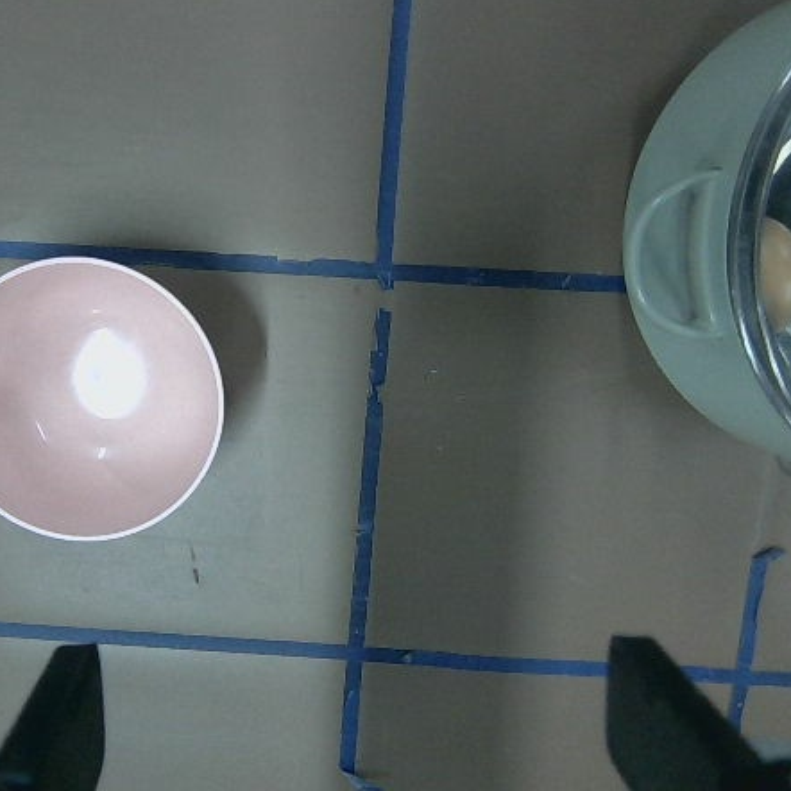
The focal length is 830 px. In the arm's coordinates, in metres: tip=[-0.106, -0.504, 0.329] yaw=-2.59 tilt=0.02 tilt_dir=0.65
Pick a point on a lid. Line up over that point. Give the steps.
Lid: pixel (790, 235)
Spot straight below the gripper: (322, 396)
Gap right in the picture ~ 0.229 m
Gap up in the picture ~ 0.086 m
Picture right, in the arm's axes = (cos(yaw), sin(yaw)) = (cos(-2.59), sin(-2.59)) = (-0.852, -0.524)
Picture up, in the arm's axes = (-sin(yaw), cos(yaw)) = (0.524, -0.852)
Move = gap right * picture right + gap up * picture up = 0.229 * (-0.852, -0.524) + 0.086 * (0.524, -0.852) = (-0.150, -0.193) m
Goal = tip + move = (-0.106, -0.504) + (-0.150, -0.193) = (-0.256, -0.697) m
Distance to move = sqrt((-0.150)**2 + (-0.193)**2) = 0.244 m
Already lined up (within 0.02 m)? 0.244 >= 0.02, so no
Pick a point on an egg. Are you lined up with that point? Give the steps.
Egg: pixel (782, 276)
Spot straight below the gripper: (322, 396)
Gap right in the picture ~ 0.220 m
Gap up in the picture ~ 0.067 m
Picture right, in the arm's axes = (cos(yaw), sin(yaw)) = (cos(-2.59), sin(-2.59)) = (-0.852, -0.524)
Picture up, in the arm's axes = (-sin(yaw), cos(yaw)) = (0.524, -0.852)
Move = gap right * picture right + gap up * picture up = 0.220 * (-0.852, -0.524) + 0.067 * (0.524, -0.852) = (-0.152, -0.172) m
Goal = tip + move = (-0.106, -0.504) + (-0.152, -0.172) = (-0.258, -0.676) m
Distance to move = sqrt((-0.152)**2 + (-0.172)**2) = 0.230 m
Lined up (within 0.02 m)? 0.230 >= 0.02, so no
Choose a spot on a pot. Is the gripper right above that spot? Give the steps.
Pot: pixel (738, 210)
Spot straight below the gripper: (322, 396)
Gap right in the picture ~ 0.171 m
Gap up in the picture ~ 0.095 m
Picture right, in the arm's axes = (cos(yaw), sin(yaw)) = (cos(-2.59), sin(-2.59)) = (-0.852, -0.524)
Picture up, in the arm's axes = (-sin(yaw), cos(yaw)) = (0.524, -0.852)
Move = gap right * picture right + gap up * picture up = 0.171 * (-0.852, -0.524) + 0.095 * (0.524, -0.852) = (-0.096, -0.171) m
Goal = tip + move = (-0.106, -0.504) + (-0.096, -0.171) = (-0.202, -0.675) m
Distance to move = sqrt((-0.096)**2 + (-0.171)**2) = 0.196 m
Lined up (within 0.02 m)? 0.196 >= 0.02, so no
